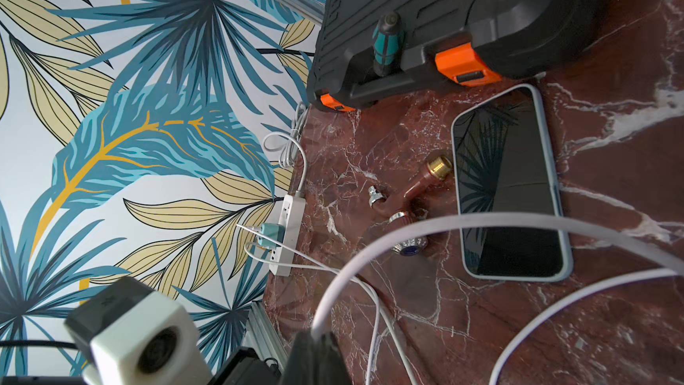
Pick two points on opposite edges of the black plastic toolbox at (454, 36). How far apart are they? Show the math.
Real size ≈ 35.2 cm
Endpoints: (318, 36), (595, 36)
Size in pixels = 595 - 318 = 277 px
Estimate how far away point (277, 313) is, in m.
0.577
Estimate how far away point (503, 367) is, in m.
0.208
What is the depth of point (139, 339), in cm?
10.7
